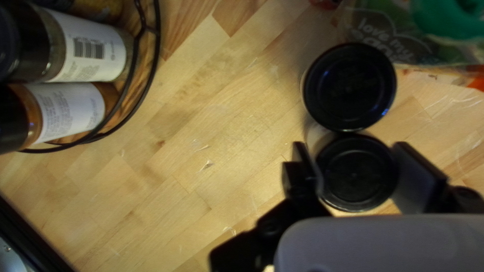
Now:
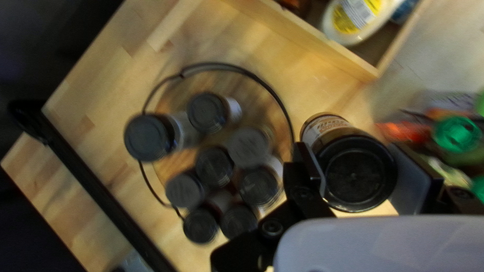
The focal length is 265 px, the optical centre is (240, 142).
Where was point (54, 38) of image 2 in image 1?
out of view
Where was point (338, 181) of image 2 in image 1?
moved
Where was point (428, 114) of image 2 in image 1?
out of view
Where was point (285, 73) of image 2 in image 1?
out of view
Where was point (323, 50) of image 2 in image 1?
out of view
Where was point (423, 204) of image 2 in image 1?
on the gripper
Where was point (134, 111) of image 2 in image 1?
out of view
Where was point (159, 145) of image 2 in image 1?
out of view
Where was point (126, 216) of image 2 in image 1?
out of view
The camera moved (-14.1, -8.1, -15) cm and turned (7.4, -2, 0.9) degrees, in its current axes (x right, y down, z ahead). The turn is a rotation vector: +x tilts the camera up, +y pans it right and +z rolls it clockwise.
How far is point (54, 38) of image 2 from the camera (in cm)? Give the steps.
Same point in image 1: out of view, so can't triangulate
Depth ≈ 57.3 cm
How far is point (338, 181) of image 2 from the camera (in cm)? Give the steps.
Same point in image 1: it moved, so can't triangulate
Depth ≈ 14.9 cm
